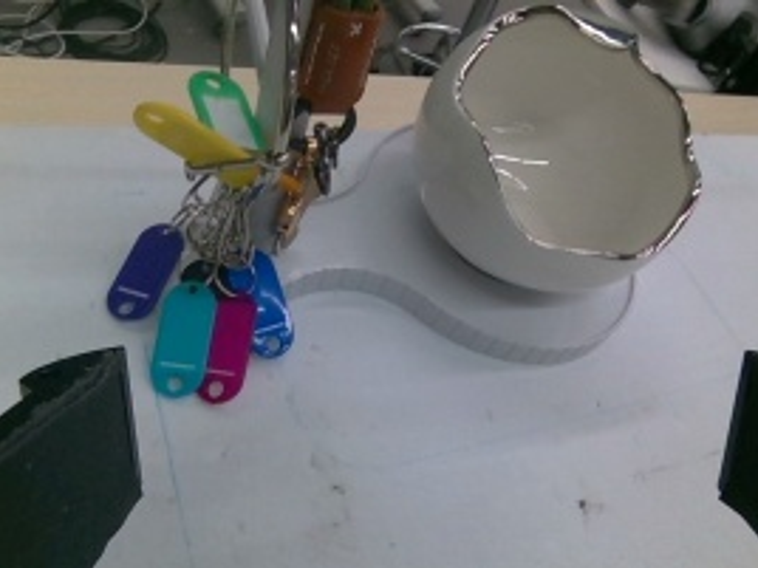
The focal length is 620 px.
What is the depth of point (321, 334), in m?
0.286
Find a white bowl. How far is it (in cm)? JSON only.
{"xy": [555, 165], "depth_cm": 34.0}
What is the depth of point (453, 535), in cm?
25.3
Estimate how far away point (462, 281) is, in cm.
31.2
